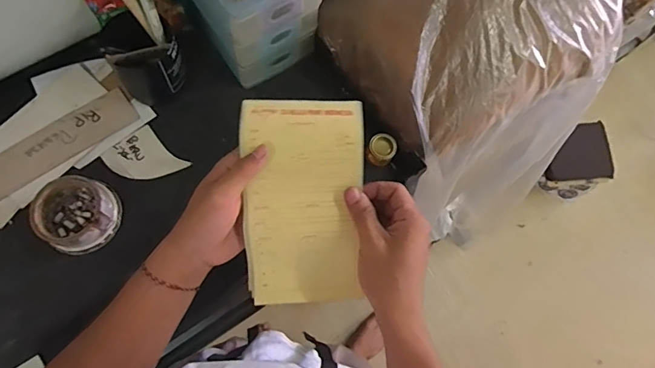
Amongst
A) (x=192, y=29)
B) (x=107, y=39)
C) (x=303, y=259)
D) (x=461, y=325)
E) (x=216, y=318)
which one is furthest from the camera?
(x=461, y=325)

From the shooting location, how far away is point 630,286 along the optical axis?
1.515m

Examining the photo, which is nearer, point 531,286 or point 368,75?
point 368,75

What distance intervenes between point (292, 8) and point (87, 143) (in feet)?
1.166

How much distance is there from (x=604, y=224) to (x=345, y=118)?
155.2 centimetres

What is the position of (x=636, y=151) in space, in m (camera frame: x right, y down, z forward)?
(1.174, -0.123, 1.689)

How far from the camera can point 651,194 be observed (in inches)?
63.91

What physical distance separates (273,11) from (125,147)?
295 mm

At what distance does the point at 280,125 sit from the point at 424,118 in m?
0.285

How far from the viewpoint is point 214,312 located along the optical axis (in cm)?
90.4

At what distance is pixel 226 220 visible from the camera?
15.53 inches

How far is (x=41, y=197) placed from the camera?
23.15 inches

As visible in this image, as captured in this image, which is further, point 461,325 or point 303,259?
point 461,325

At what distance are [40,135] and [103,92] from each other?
0.348 feet

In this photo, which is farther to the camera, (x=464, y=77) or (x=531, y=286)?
(x=531, y=286)

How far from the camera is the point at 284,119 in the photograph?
40.5 cm

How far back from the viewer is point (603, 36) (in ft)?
2.130

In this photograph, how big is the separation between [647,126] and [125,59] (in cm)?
193.5

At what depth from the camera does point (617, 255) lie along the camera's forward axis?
1.561m

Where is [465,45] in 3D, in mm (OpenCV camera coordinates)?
(189, -190, 609)

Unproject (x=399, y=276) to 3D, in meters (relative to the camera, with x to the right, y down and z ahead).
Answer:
(0.062, 0.080, 0.384)

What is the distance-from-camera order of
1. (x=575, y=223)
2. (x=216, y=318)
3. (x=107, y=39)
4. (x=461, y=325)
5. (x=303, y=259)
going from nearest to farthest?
1. (x=303, y=259)
2. (x=107, y=39)
3. (x=216, y=318)
4. (x=461, y=325)
5. (x=575, y=223)

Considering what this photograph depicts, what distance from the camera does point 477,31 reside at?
1.998 ft
